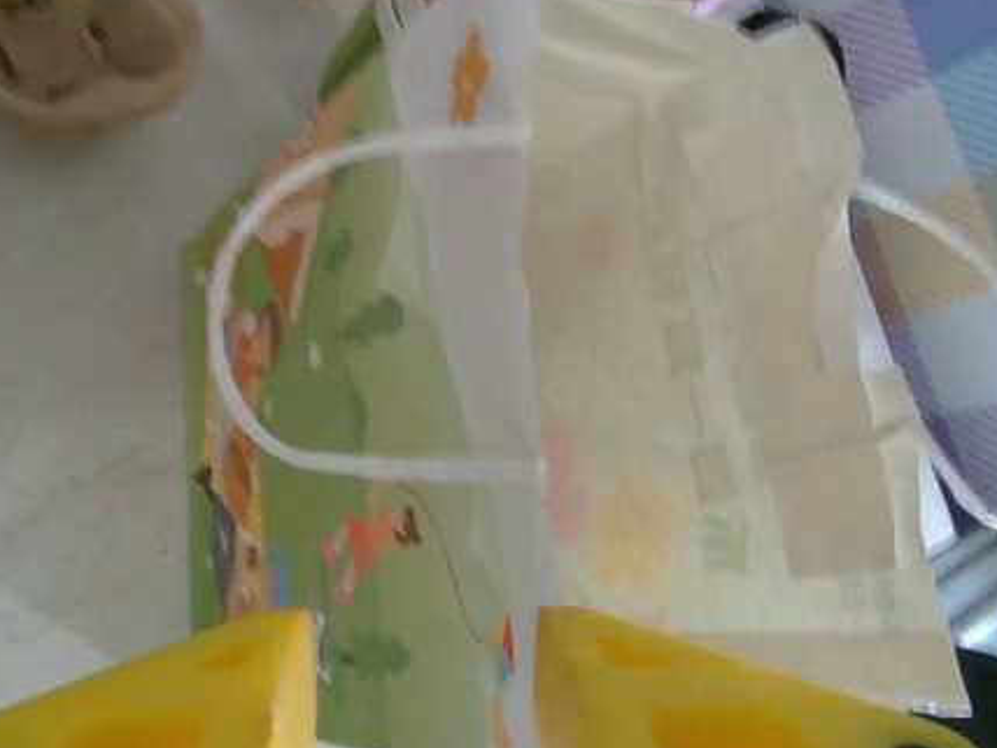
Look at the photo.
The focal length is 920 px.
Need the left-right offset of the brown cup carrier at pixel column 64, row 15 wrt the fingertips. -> left 16.3 centimeters
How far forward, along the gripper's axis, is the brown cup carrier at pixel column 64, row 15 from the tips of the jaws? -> 37.2 centimeters
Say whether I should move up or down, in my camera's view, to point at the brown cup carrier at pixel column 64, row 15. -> up
